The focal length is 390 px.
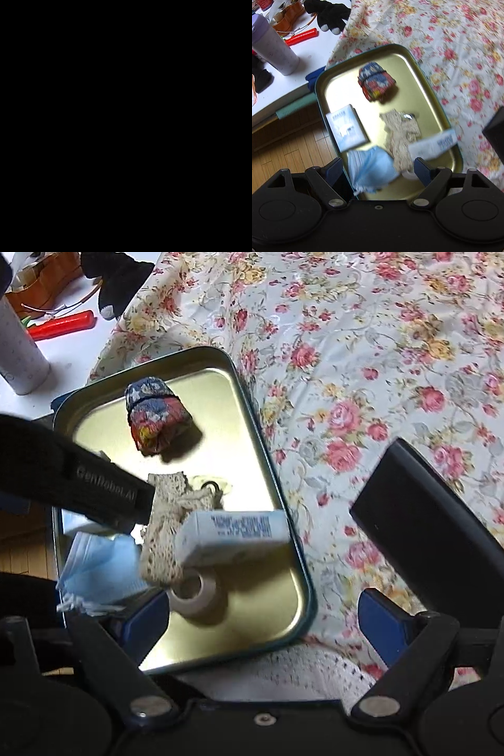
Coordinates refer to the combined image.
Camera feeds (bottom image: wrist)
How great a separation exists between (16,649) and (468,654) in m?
0.104

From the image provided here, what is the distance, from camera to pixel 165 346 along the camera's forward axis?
1.304ft

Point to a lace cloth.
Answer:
(167, 521)

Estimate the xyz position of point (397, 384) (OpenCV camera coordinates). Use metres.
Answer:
(0.115, -0.094, 0.283)

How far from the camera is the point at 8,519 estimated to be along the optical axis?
67.5cm

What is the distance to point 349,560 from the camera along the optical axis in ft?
0.857

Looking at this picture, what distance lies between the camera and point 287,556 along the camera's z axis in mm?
311

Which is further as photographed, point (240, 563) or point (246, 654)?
point (240, 563)

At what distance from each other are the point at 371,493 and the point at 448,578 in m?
0.070

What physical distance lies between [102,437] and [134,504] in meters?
0.268

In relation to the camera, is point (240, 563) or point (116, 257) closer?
point (240, 563)

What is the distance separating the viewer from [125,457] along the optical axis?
0.373 metres

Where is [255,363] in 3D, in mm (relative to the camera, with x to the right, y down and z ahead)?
(2, -134, 355)

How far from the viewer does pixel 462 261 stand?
1.071 ft

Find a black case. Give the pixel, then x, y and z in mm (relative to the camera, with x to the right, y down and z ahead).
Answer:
(450,536), at (106, 18, 190)

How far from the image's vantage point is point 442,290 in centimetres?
31.7

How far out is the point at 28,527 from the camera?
0.671 metres

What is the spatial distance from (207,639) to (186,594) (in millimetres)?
40

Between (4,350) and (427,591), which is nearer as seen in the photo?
(427,591)

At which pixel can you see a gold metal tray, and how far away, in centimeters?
(262, 620), 29.6 centimeters

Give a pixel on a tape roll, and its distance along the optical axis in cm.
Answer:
(197, 589), 30.2 cm

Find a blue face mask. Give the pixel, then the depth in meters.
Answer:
(99,568), 0.291 meters

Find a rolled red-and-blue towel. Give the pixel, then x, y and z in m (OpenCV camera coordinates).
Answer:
[154, 416], at (-0.085, -0.077, 0.331)
